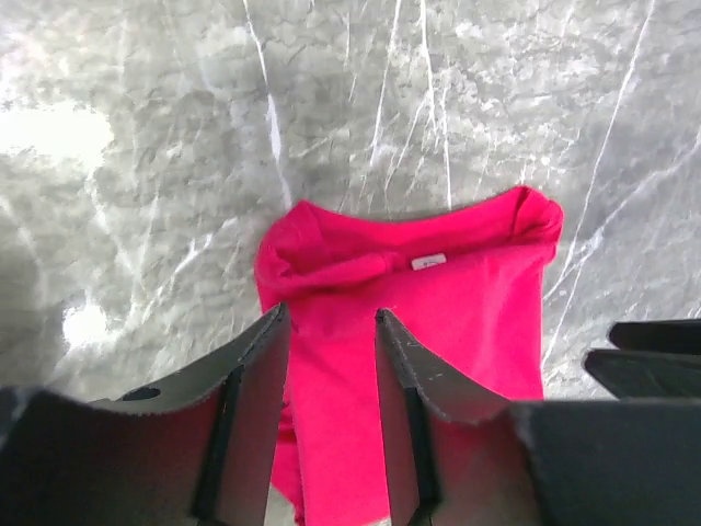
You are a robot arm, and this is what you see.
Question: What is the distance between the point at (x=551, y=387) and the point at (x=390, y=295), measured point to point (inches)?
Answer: 9.2 in

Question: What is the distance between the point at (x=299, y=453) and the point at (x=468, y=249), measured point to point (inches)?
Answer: 6.7 in

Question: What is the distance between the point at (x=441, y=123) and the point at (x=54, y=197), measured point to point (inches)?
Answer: 8.4 in

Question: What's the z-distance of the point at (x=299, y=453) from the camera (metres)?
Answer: 0.253 m

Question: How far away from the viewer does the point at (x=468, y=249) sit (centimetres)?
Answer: 29.1 cm

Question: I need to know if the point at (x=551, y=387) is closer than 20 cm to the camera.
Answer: No

